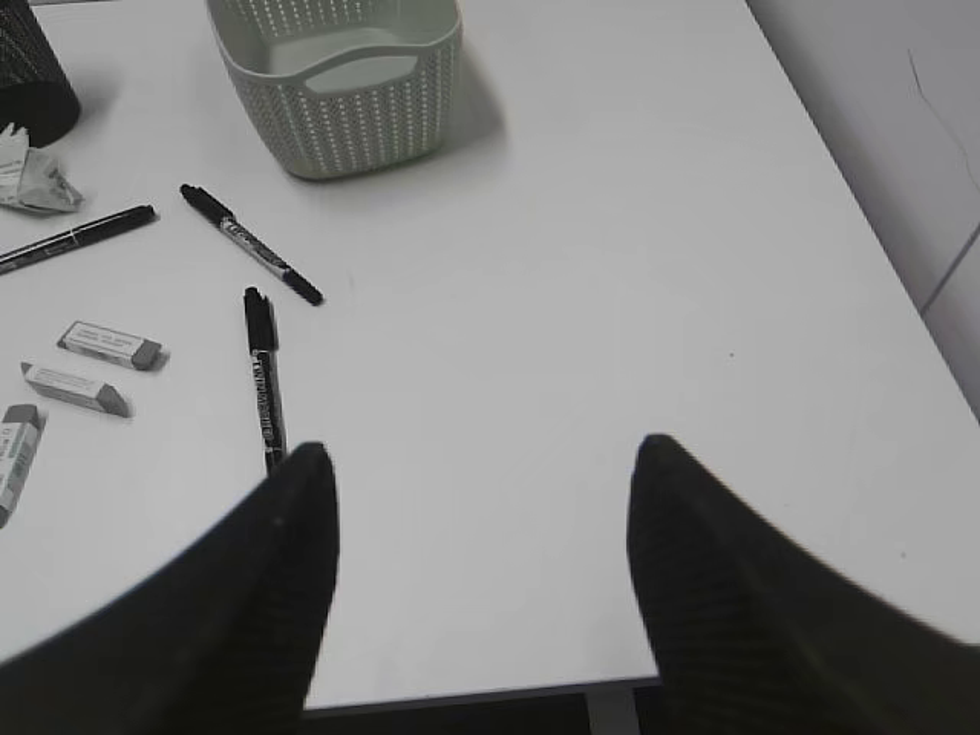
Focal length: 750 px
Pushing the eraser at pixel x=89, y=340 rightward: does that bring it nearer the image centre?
Yes.
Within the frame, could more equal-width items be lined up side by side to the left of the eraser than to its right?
No.
